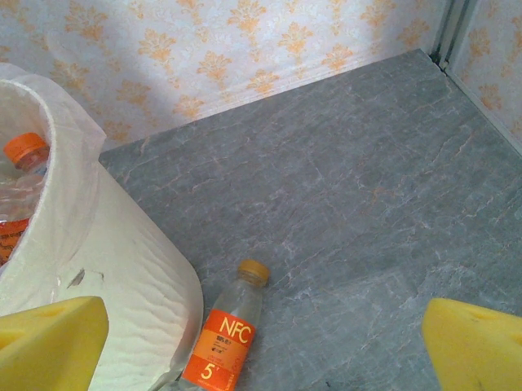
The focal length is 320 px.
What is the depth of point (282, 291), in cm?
41.7
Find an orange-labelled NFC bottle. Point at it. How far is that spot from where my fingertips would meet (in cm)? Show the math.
Where the fingertips would meet: pixel (265, 312), depth ~ 9.3 cm
Orange-labelled NFC bottle: pixel (229, 337), depth ~ 34.5 cm
Forward = object depth - fingertip depth = 34.5 - 9.3 = 25.2 cm
Right of the fingertips ~ -3.8 cm
Down from the fingertips ~ 12.2 cm
Distance = sqrt(forward**2 + right**2 + down**2) = sqrt(25.2**2 + (-3.8)**2 + 12.2**2) = 28.3 cm
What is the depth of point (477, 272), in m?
0.384
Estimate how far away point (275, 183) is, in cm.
50.4
